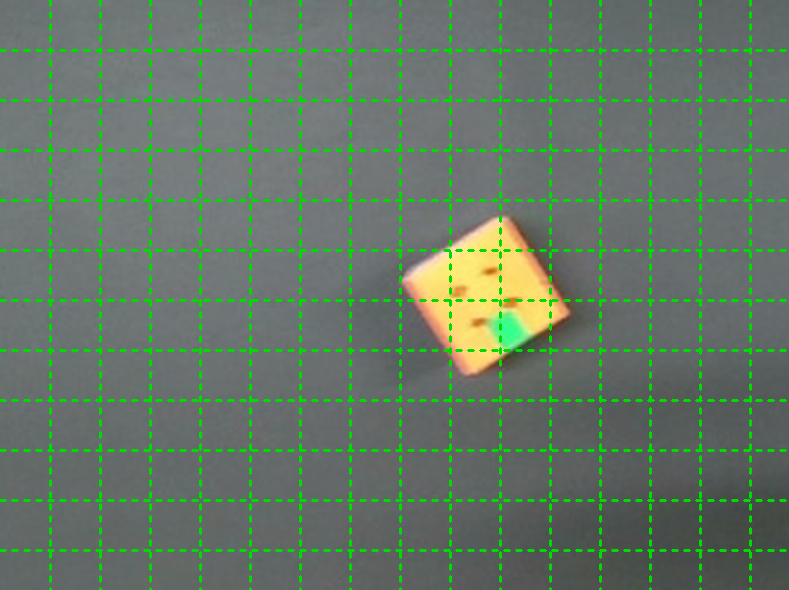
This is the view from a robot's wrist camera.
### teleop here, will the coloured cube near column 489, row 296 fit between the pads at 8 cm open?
Yes.

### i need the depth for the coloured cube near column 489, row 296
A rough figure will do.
That's 47 cm.

